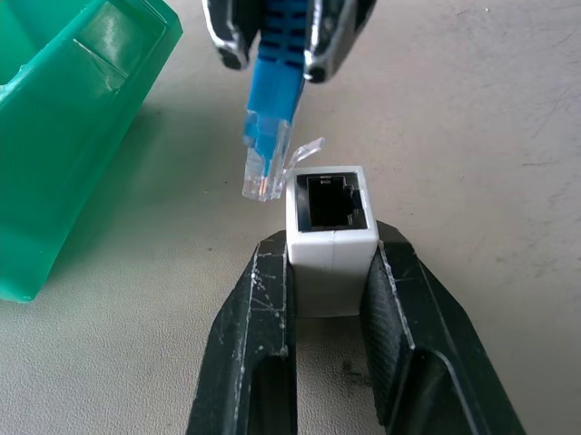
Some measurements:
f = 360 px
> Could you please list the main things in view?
Blue cable plug, white coupler, green plastic container, two grippers, grey surface
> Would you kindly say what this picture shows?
One gripper holds a white coupler with its socket facing up while another holds a blue cable with a clear plug just above it, with a green plastic object to the left on a grey surface.
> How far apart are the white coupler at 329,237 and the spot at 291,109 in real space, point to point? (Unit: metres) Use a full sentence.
The direct distance between the white coupler at 329,237 and the spot at 291,109 works out to 0.025 m.
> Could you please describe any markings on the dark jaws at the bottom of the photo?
The dark jaws have pale scratches and scuff marks on them.
